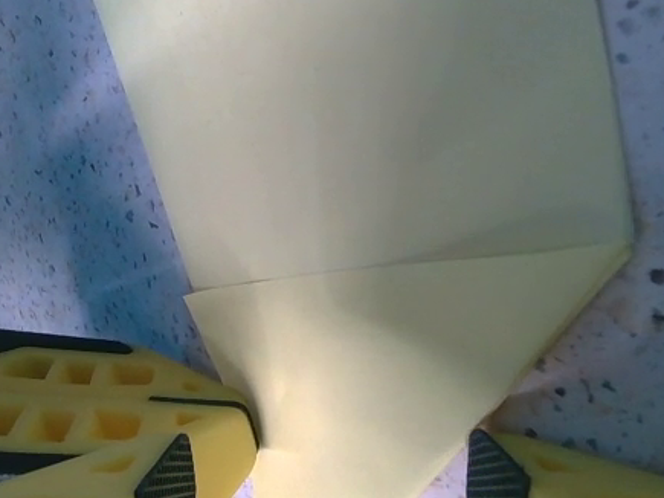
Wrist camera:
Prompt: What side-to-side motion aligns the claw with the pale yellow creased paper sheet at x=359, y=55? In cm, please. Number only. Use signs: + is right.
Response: 0.4

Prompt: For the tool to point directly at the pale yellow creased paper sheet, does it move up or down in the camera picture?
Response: up

